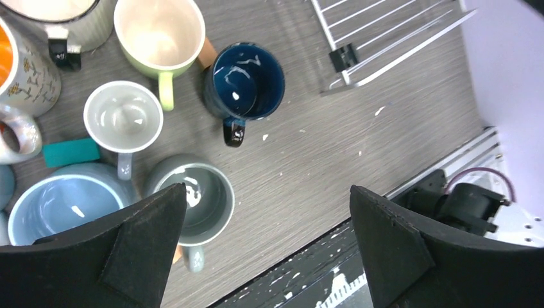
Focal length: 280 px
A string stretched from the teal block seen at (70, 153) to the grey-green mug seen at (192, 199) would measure 5.7 in.
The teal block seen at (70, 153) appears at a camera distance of 11.8 in.
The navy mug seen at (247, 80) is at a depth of 15.6 in.
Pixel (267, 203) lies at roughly 16.8 in from the camera.
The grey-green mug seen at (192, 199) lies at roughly 14.2 in from the camera.
